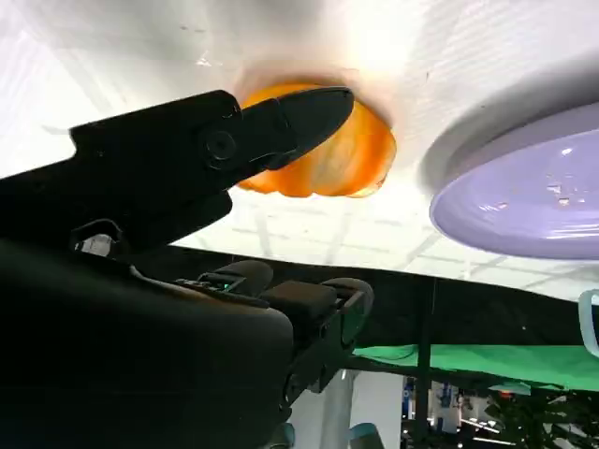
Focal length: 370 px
1. Find the real distance, not the image one, between the spot at [526, 63] and the spot at [395, 123].
Options: 1.2 inches | 2.5 inches
2.5 inches
2. Estimate how far from the lens the spot at [278, 51] is.
Options: 6.3 inches | 3.3 inches
6.3 inches
3. The spot at [395, 123] is it farther from camera than the spot at [482, 71]?
Options: No | Yes
Yes
4. Estimate depth: the spot at [241, 49].
Options: 4.0 inches | 6.3 inches | 2.5 inches | 1.6 inches
6.3 inches
5. How far does the spot at [511, 82] sit from the spot at [278, 51]?
Options: 4.0 inches | 8.3 inches
4.0 inches
6. How far away does the spot at [426, 42] sit from the point where this was shot?
Options: 2.7 inches | 5.7 inches | 3.9 inches
5.7 inches
